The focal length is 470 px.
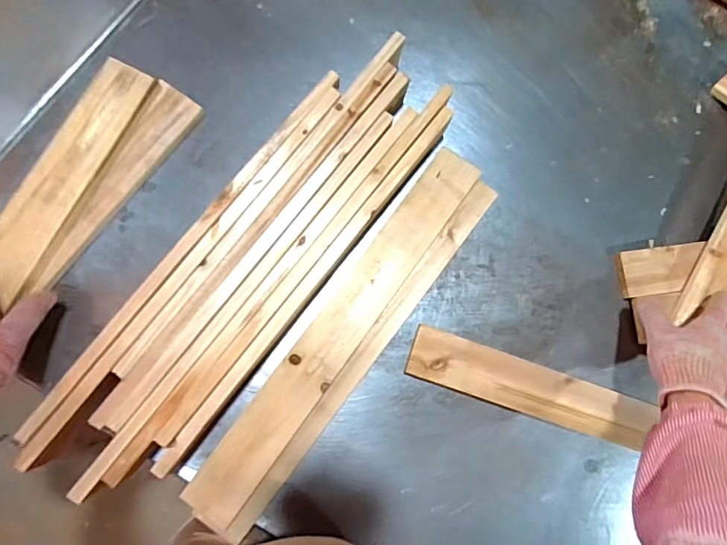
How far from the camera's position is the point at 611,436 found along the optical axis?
0.539 metres

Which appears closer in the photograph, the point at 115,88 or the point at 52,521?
the point at 115,88

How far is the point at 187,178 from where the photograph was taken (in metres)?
0.566

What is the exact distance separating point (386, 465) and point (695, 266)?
452 mm

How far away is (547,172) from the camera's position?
23.70 inches

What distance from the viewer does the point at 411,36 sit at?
23.81 inches

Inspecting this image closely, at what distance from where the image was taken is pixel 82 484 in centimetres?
45.6

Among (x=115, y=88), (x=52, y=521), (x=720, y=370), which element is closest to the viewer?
(x=720, y=370)

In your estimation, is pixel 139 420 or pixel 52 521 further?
pixel 52 521

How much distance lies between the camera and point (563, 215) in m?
0.591

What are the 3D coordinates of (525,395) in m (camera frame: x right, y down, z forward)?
(0.193, 0.146, 0.541)

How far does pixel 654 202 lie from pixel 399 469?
1.554 feet

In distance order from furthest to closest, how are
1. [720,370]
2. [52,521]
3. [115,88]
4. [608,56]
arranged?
[52,521] → [608,56] → [115,88] → [720,370]

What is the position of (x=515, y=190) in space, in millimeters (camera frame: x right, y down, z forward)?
(200, -107, 597)

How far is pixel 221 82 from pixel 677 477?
0.615 meters

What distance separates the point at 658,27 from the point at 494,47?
0.814 feet

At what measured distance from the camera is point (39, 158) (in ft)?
1.720

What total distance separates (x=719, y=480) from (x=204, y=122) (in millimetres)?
614

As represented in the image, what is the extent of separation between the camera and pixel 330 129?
525mm

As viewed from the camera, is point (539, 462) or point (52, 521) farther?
point (52, 521)

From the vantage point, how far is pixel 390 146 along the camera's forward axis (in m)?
0.528

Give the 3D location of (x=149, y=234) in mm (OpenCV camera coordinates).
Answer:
(-249, -45, 562)

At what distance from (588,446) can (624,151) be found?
1.275 ft
